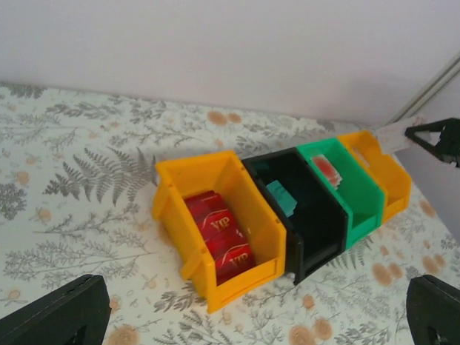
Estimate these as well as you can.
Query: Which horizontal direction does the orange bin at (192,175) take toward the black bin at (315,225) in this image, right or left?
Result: right
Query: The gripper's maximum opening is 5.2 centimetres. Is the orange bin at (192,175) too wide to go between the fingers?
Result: yes
